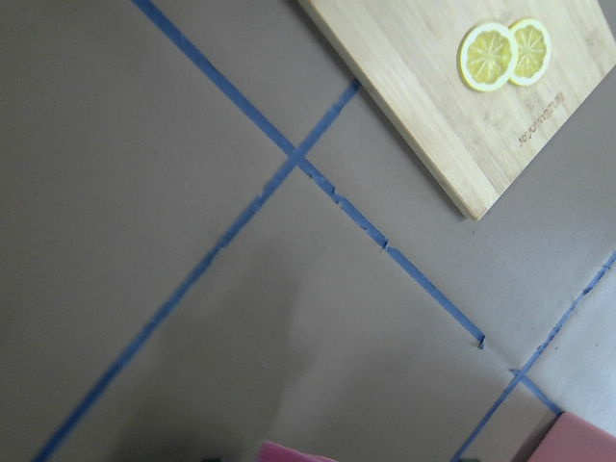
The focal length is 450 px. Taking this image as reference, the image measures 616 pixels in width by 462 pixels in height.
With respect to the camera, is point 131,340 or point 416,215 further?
point 416,215

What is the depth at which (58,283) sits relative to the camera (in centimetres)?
34.6

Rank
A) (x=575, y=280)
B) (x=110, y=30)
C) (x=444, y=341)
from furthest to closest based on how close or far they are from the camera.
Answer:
(x=575, y=280) → (x=444, y=341) → (x=110, y=30)

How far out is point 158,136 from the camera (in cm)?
34.7

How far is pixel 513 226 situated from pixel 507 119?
120 mm

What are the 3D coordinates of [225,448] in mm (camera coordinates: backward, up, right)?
(-428, -205, -79)

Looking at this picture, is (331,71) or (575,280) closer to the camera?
(331,71)

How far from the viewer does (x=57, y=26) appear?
308 mm

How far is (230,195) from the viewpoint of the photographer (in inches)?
14.81

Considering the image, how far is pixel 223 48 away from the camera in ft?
1.143

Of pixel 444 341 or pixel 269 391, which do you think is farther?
pixel 444 341

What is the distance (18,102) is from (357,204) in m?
0.278

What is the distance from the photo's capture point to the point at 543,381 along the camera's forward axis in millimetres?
565

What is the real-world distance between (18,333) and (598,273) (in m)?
0.621

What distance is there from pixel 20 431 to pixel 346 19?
0.424 metres

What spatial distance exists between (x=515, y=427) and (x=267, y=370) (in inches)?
13.87

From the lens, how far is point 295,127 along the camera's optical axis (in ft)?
1.252

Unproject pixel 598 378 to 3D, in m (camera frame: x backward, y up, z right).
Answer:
(-0.604, -0.197, 0.393)

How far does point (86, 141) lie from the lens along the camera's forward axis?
0.330 metres

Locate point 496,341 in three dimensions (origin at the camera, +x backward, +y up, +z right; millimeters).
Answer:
(-520, -125, 218)

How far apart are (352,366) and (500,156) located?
0.848 ft

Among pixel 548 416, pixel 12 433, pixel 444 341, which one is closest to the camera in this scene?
pixel 12 433

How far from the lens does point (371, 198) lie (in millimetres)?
422
